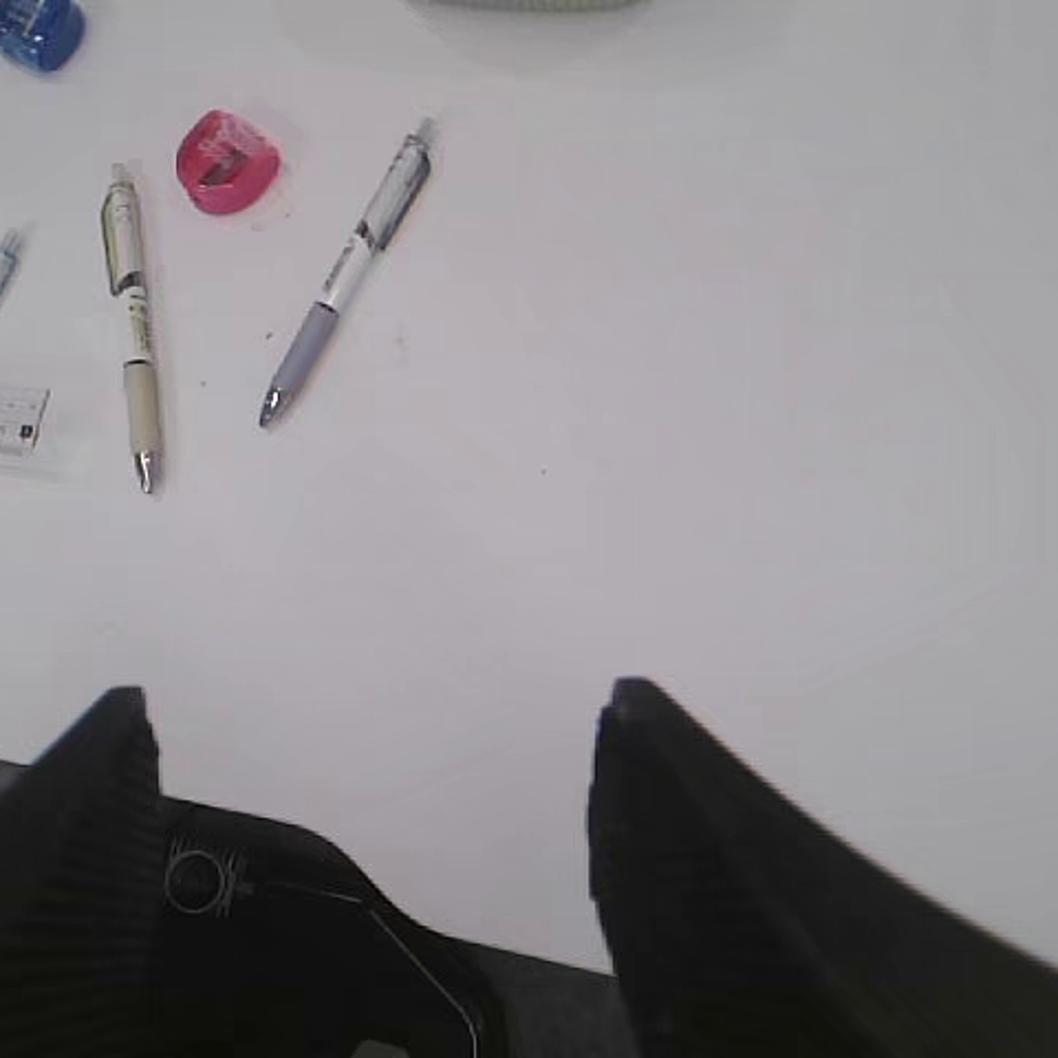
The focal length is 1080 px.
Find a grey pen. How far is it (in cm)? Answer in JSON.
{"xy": [411, 166], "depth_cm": 45.0}
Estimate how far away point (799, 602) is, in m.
0.393
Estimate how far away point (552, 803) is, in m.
0.388
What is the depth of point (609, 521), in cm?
41.0
